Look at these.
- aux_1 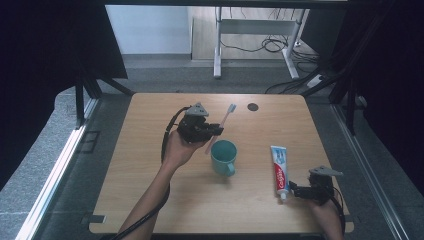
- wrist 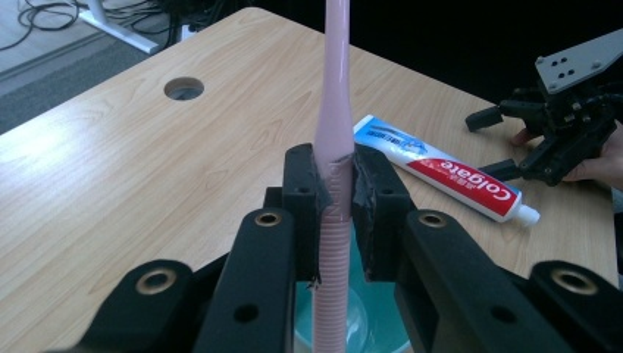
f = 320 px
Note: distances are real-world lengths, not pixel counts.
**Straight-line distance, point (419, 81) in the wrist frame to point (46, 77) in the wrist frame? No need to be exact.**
1.51 metres

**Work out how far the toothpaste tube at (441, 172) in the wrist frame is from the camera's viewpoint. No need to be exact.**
0.33 metres

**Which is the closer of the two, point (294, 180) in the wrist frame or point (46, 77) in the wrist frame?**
Point (294, 180) in the wrist frame

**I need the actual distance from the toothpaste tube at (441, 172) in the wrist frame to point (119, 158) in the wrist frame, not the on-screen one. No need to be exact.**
0.33 metres

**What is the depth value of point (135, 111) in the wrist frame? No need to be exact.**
0.37 metres

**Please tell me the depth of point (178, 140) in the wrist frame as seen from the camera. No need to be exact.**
0.35 metres

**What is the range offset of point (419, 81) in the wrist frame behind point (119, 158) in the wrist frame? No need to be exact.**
0.15 metres

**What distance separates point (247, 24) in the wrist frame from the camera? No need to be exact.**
0.52 metres

